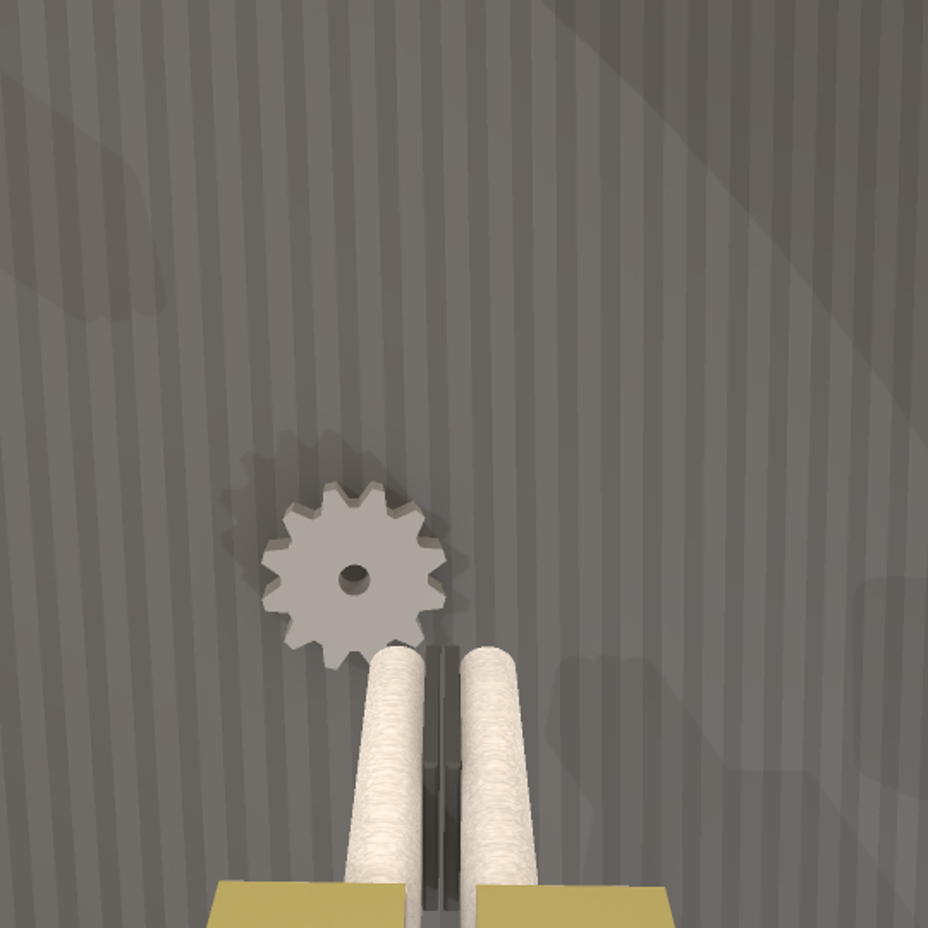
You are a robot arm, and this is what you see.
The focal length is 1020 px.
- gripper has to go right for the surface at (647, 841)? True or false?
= True.
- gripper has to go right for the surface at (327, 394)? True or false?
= False.
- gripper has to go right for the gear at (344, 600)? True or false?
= False.
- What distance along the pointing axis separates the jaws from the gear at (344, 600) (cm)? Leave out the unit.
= 6.1
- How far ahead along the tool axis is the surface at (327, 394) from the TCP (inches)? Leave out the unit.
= 3.4
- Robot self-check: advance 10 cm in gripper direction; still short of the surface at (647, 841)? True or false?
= False.
